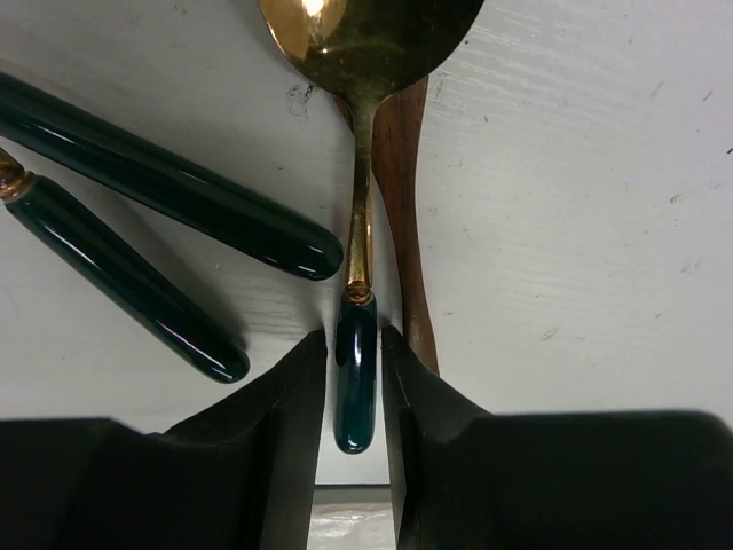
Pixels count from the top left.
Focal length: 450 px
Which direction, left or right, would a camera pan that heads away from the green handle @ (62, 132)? right
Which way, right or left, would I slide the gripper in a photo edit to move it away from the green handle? right
